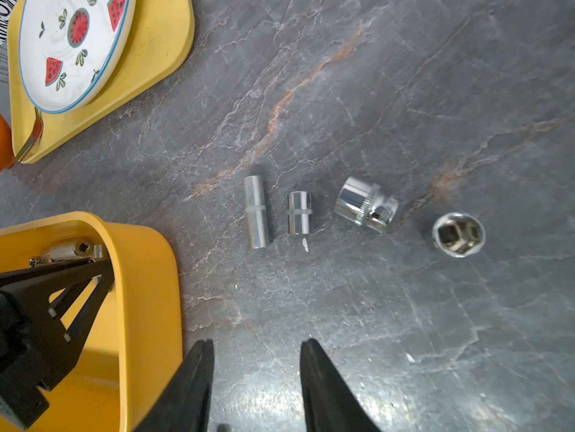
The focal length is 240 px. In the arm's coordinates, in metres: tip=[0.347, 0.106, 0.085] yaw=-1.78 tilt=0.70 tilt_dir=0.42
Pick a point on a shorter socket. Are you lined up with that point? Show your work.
Shorter socket: at (300, 211)
Going straight down, the gripper lands at: (308, 303)
Error right in the image ≈ -0.001 m
Error up in the image ≈ 0.056 m
Image right, in the arm's axes = (cos(yaw), sin(yaw)) = (cos(-1.78), sin(-1.78)) = (-0.208, -0.978)
Image up, in the arm's axes = (-sin(yaw), cos(yaw)) = (0.978, -0.208)
Move = error right × image right + error up × image up = -0.001 × (-0.208, -0.978) + 0.056 × (0.978, -0.208) = (0.055, -0.011) m
Goal = tip + move = (0.347, 0.106) + (0.055, -0.011) = (0.402, 0.095) m
Distance to move = √(0.055² + (-0.011)²) = 0.056 m
Lined up (within 0.02 m)? 0.056 ≥ 0.02, so no
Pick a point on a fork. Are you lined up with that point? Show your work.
Fork: at (38, 126)
Going straight down, the gripper lands at: (308, 303)
Error right in the image ≈ -0.349 m
Error up in the image ≈ 0.171 m
Image right, in the arm's axes = (cos(yaw), sin(yaw)) = (cos(-1.78), sin(-1.78)) = (-0.208, -0.978)
Image up, in the arm's axes = (-sin(yaw), cos(yaw)) = (0.978, -0.208)
Move = error right × image right + error up × image up = -0.349 × (-0.208, -0.978) + 0.171 × (0.978, -0.208) = (0.240, 0.306) m
Goal = tip + move = (0.347, 0.106) + (0.240, 0.306) = (0.587, 0.412) m
Distance to move = √(0.240² + 0.306²) = 0.389 m
Lined up (within 0.02 m)? 0.389 ≥ 0.02, so no
